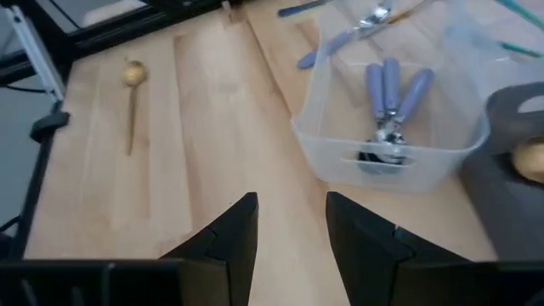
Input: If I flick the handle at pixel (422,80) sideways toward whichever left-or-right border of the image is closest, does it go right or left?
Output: Right.
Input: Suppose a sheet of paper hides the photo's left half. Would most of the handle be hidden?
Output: No.
